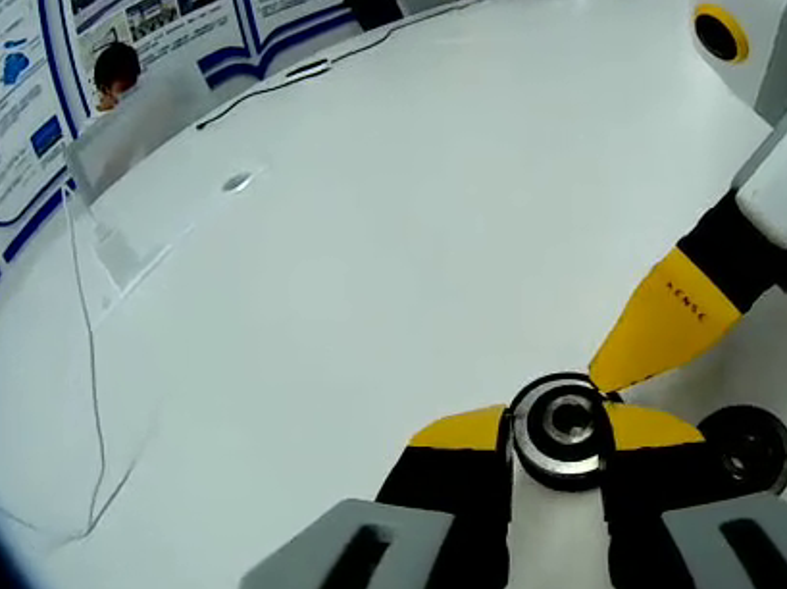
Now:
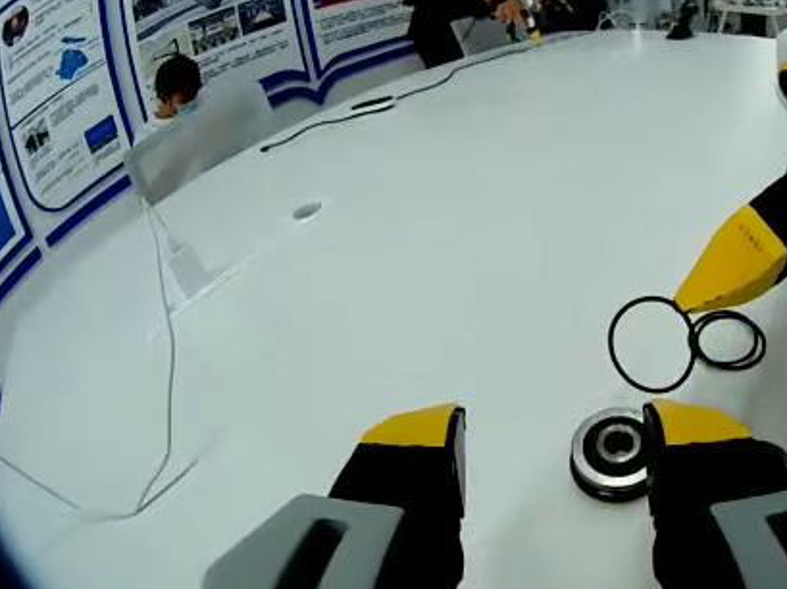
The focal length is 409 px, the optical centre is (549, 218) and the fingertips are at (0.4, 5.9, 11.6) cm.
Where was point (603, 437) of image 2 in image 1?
[551, 412]
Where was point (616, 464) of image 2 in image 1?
[568, 446]
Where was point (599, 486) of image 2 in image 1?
[549, 473]
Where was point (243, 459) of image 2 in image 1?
[177, 457]
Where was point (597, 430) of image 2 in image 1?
[544, 402]
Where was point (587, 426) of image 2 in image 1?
[532, 398]
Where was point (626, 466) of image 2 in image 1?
[578, 449]
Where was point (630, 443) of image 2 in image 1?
[583, 420]
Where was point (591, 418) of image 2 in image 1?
[537, 388]
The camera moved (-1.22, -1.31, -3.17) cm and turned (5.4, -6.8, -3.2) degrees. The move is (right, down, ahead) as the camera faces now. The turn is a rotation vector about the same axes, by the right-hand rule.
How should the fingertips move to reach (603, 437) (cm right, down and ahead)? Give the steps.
Same point in image 1: (551, 412)
Lens distortion: too large to triangulate
Estimated depth ≈ 16.0 cm
Right of the camera ≈ 2.4 cm
Down from the camera ≈ 9.6 cm
From the fingertips = (right, down, depth) − fingertips = (2.4, 9.6, 16.0) − (0.4, 5.9, 11.6) = (2.0, 3.7, 4.4) cm
If I closed now, would that point be between the fingertips? no
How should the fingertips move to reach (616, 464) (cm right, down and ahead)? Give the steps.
Same point in image 1: (568, 446)
Lens distortion: too large to triangulate
Estimated depth ≈ 14.8 cm
Right of the camera ≈ 2.8 cm
Down from the camera ≈ 10.4 cm
From the fingertips = (right, down, depth) − fingertips = (2.8, 10.4, 14.8) − (0.4, 5.9, 11.6) = (2.4, 4.5, 3.2) cm
If I closed now, would that point be between the fingertips? no
